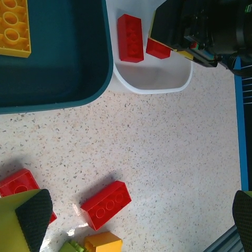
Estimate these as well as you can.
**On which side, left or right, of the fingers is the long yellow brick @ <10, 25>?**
left

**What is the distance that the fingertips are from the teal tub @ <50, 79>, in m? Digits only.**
0.204

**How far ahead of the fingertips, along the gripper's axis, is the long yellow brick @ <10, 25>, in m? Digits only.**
0.151

